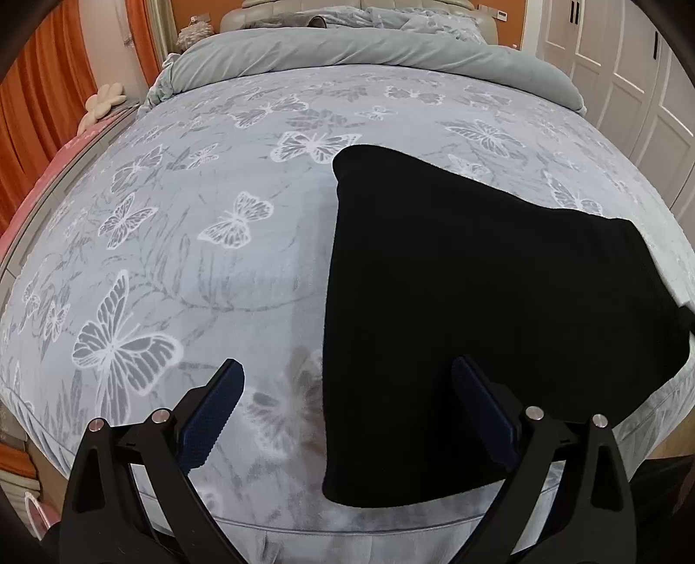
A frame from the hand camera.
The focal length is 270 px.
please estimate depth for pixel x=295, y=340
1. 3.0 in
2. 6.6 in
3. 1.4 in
2
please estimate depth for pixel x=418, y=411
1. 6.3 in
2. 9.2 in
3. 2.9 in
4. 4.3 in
4
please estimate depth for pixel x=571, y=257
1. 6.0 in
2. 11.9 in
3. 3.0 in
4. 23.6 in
1
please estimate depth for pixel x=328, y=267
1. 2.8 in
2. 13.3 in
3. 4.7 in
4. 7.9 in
4
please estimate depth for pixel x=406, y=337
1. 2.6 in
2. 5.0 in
2
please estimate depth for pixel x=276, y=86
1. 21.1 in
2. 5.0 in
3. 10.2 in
1
